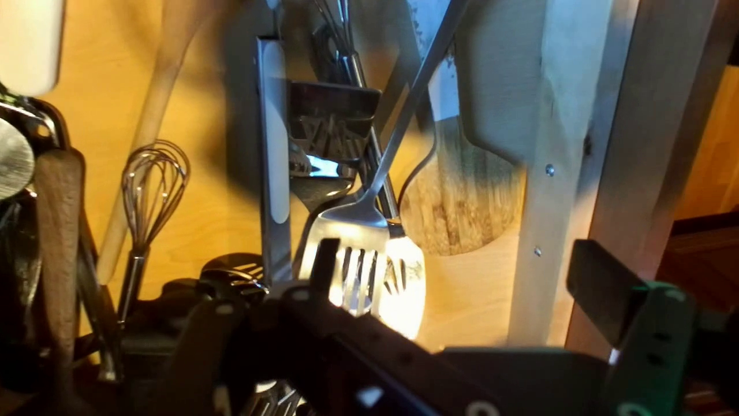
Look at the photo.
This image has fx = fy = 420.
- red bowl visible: no
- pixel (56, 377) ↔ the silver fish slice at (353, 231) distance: 265 mm
